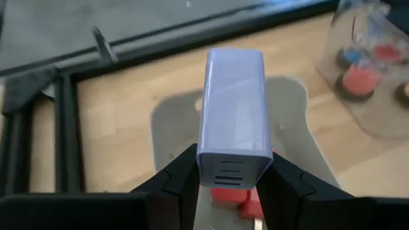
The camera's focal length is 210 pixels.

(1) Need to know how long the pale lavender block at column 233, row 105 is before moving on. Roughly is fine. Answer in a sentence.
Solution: Based on the photo, the length of the pale lavender block at column 233, row 105 is estimated at 0.07 m.
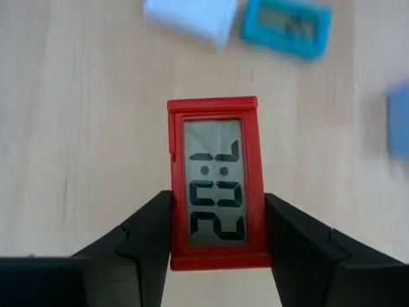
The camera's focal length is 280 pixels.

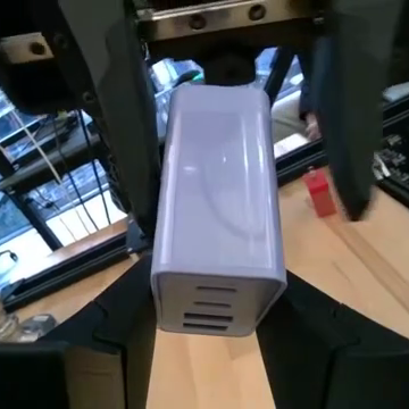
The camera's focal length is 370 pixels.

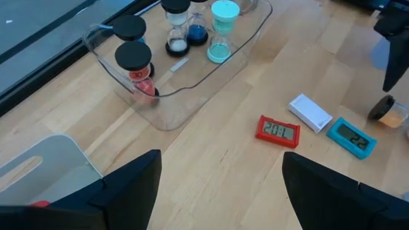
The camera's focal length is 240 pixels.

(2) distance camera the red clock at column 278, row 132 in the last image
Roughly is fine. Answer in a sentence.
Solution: The z-distance from the camera to the red clock at column 278, row 132 in the last image is 0.36 m.
